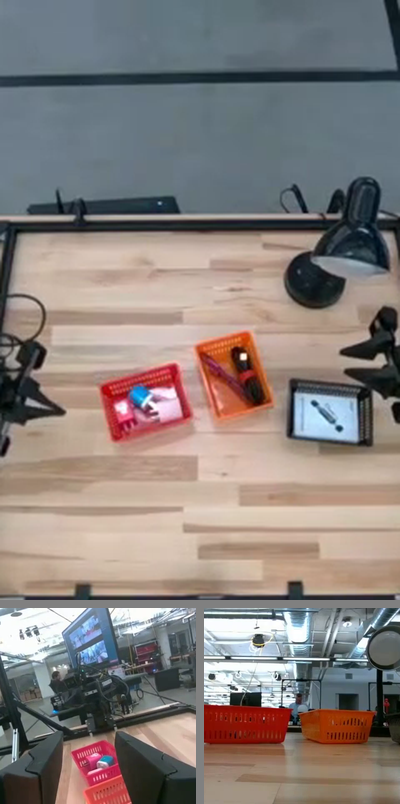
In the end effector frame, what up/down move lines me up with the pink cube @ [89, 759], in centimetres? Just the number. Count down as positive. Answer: +25.5
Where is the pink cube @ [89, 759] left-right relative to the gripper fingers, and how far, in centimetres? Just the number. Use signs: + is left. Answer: -3.7
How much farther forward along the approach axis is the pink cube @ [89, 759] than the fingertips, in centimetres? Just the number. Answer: 31.4
